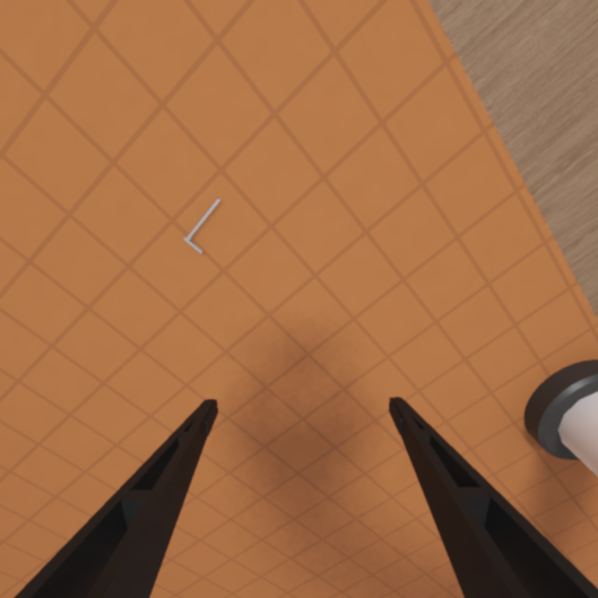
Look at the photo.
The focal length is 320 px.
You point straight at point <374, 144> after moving 2 inches right and 4 inches up.
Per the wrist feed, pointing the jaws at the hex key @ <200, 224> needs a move up.
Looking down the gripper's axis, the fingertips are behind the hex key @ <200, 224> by 4 inches.
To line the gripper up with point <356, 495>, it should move 2 inches right and 7 inches down.
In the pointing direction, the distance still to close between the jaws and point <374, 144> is 4 inches.
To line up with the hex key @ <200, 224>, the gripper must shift left.
